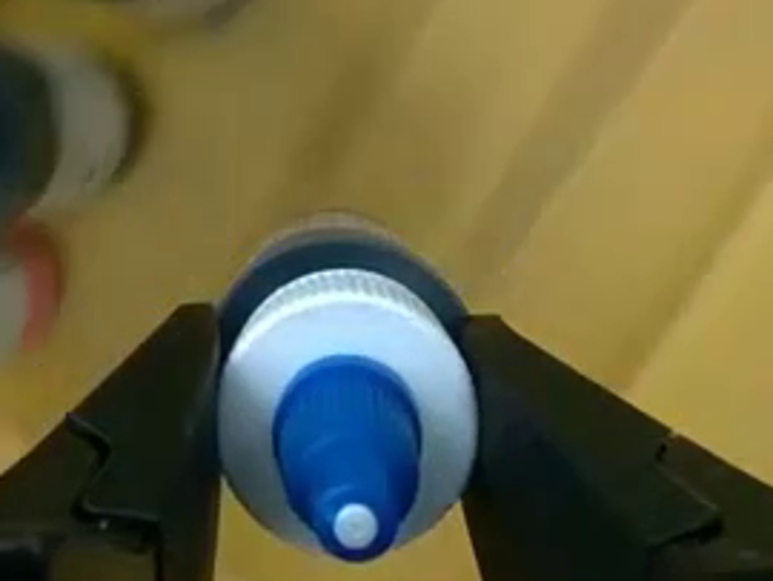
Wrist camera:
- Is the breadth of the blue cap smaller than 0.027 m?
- Yes.
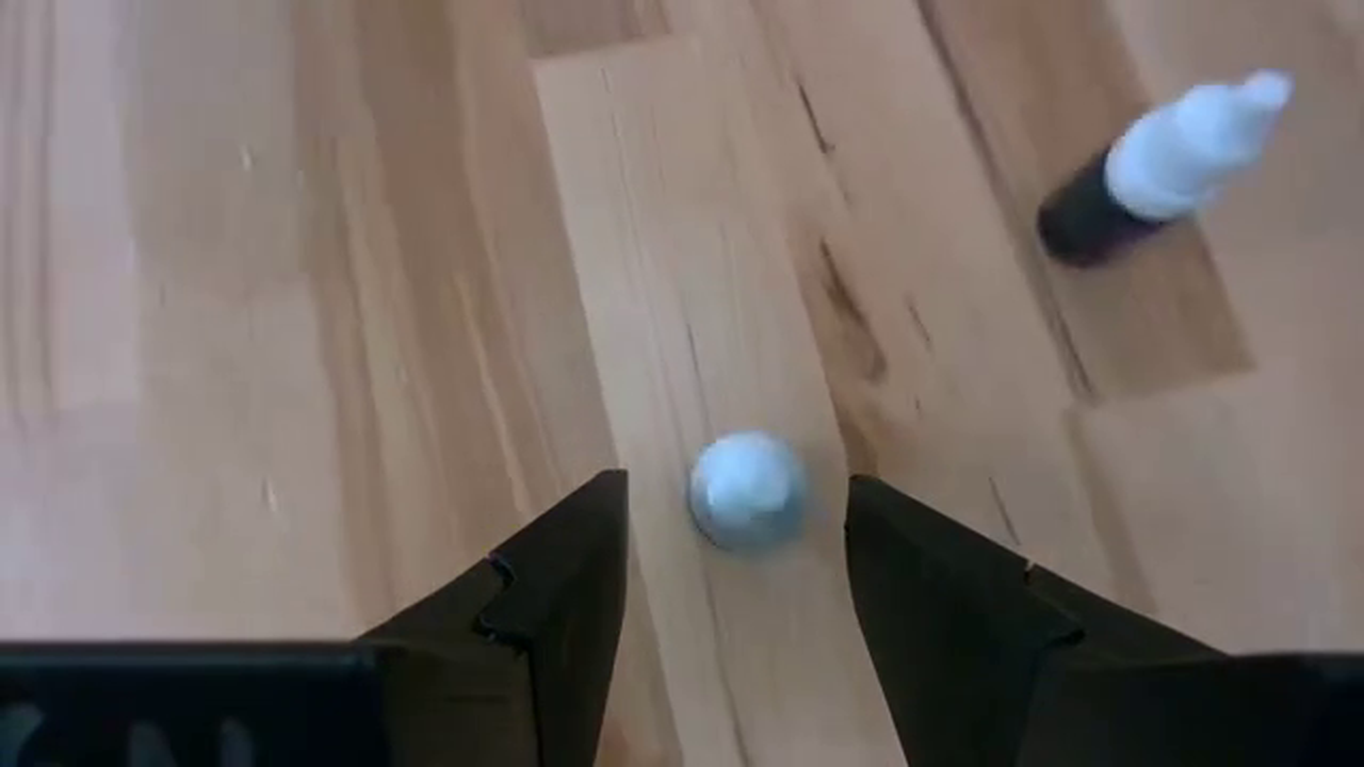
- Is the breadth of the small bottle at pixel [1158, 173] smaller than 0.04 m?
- Yes.
